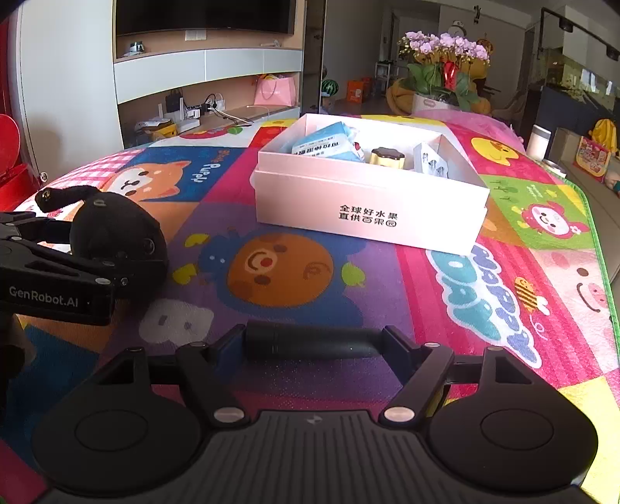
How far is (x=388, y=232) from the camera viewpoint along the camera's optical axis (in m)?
0.241

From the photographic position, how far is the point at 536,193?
15.31 inches

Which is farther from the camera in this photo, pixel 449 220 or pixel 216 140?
pixel 216 140

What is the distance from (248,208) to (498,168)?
45.2cm

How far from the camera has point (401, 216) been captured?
0.229 metres

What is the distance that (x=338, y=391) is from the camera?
142 millimetres

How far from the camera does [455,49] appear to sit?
2.760 feet

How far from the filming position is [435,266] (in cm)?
22.7

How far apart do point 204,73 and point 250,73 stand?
17.08 inches

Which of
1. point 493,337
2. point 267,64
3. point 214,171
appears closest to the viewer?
point 493,337

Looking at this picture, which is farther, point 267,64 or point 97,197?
point 267,64

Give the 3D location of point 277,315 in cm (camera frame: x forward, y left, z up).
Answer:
(18.2, 2.4, -3.5)

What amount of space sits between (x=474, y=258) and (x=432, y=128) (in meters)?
0.419

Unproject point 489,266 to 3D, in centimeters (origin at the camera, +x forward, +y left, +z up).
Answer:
(24.3, -17.0, -0.6)

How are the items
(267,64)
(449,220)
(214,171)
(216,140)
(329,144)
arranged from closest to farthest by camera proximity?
1. (449,220)
2. (329,144)
3. (214,171)
4. (216,140)
5. (267,64)

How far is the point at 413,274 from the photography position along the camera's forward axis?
21.9 centimetres

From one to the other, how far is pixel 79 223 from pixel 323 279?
0.582 ft

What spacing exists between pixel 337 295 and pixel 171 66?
150.3cm

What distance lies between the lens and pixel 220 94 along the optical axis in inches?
70.58

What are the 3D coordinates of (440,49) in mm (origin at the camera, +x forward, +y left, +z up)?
(869, -520, 868)

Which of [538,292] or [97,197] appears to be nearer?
[97,197]

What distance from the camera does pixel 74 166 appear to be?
824mm

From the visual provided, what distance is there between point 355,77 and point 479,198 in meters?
4.846
